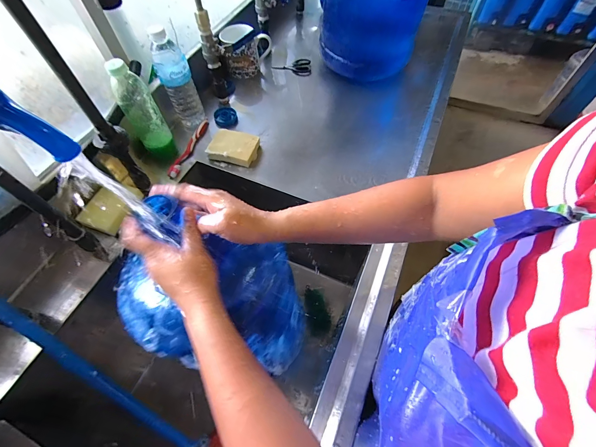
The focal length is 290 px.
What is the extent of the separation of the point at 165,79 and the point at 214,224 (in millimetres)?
435

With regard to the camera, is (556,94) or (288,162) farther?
(556,94)

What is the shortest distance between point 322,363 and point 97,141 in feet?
2.287

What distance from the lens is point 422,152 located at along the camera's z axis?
63.5cm

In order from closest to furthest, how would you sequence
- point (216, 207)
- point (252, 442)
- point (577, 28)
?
point (252, 442) < point (216, 207) < point (577, 28)

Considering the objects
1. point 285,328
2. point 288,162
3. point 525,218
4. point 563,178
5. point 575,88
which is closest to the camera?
point 525,218

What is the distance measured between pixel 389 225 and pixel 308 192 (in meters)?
0.268

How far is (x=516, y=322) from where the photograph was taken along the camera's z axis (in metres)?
0.180

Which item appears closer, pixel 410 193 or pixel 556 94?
pixel 410 193

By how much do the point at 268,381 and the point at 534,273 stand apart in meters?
0.254

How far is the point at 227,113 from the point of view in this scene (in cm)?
70.6

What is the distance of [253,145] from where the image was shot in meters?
0.633

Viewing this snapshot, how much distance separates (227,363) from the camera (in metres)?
0.291

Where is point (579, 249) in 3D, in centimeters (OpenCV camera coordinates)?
(16.6, 1.5, 17.0)

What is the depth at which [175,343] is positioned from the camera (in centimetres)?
37.5

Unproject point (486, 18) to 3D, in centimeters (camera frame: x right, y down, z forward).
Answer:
(134.2, -146.0, 205.4)

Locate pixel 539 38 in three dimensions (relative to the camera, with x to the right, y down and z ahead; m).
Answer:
(1.715, -1.312, 2.047)

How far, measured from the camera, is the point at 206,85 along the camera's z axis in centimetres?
73.8

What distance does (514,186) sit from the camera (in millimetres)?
249

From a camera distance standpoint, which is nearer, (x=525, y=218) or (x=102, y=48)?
(x=525, y=218)

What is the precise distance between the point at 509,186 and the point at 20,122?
38.2 cm

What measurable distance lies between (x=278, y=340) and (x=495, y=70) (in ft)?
8.513

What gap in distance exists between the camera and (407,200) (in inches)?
13.59
